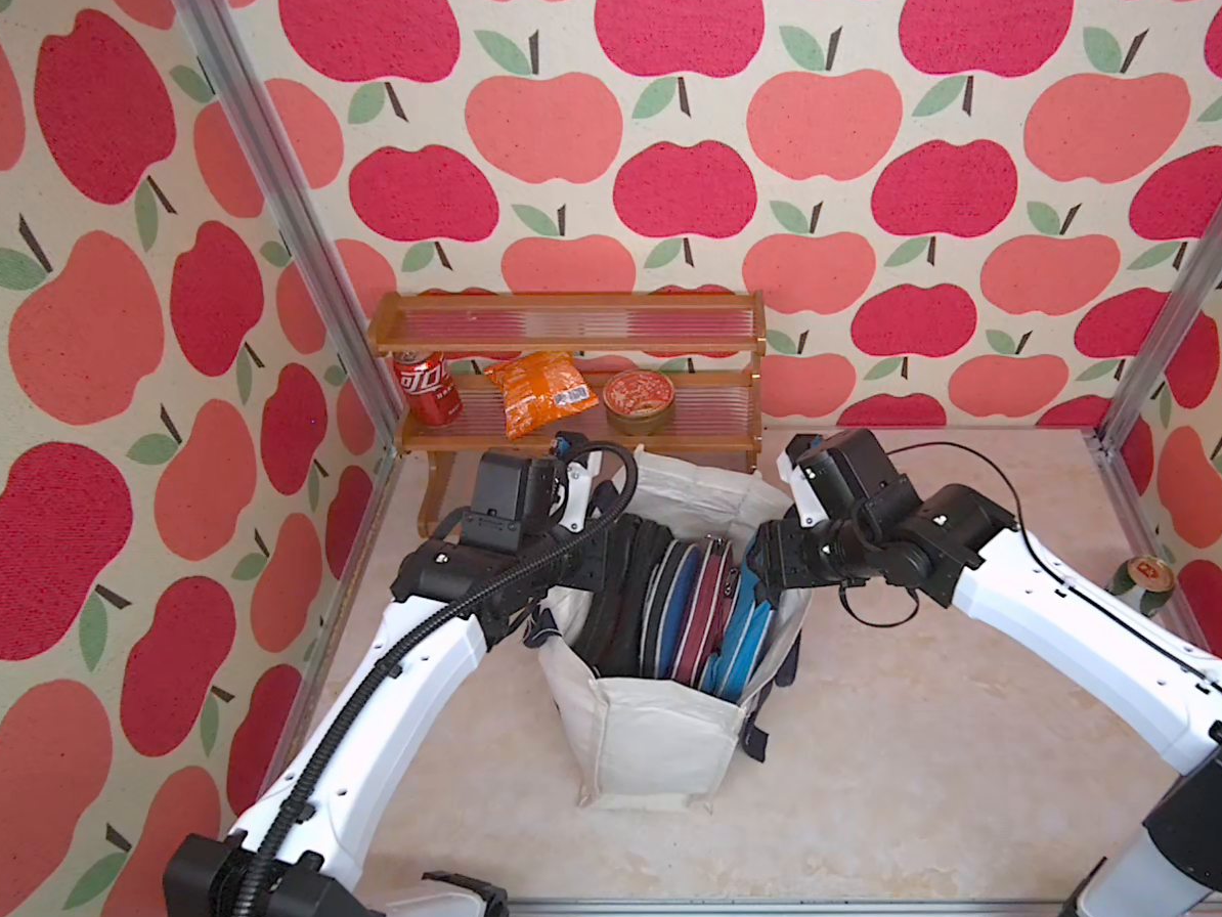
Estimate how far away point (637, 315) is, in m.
1.108
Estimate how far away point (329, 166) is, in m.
0.934
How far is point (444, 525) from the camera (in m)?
0.601
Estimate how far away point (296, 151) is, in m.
0.917
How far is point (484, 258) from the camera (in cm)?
103.6
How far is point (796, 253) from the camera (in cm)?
103.5
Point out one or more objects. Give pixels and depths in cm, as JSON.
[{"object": "orange snack bag", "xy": [539, 389], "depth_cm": 101.2}, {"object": "round gold red tin", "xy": [635, 401], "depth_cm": 100.5}, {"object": "red soda can", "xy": [427, 386], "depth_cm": 96.3}]
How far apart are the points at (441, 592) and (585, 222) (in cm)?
64.1
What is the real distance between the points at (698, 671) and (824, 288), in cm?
59.6
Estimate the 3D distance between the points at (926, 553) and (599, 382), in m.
0.609
